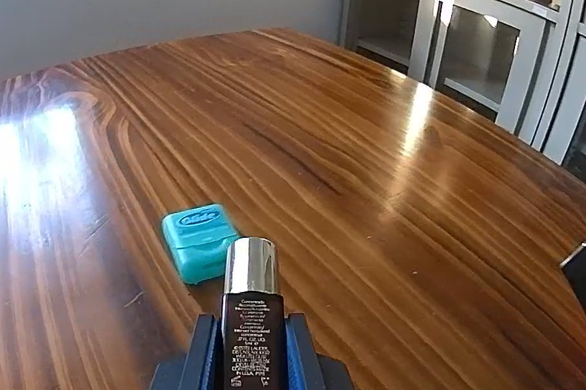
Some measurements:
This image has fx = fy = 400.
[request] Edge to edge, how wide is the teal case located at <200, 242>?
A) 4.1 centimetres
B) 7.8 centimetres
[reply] A
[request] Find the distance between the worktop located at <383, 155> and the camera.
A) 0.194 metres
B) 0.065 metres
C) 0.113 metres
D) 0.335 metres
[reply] D
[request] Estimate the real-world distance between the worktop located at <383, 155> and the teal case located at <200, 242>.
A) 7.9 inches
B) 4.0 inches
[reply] A
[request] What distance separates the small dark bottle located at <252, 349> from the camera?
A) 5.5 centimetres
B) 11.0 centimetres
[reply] B
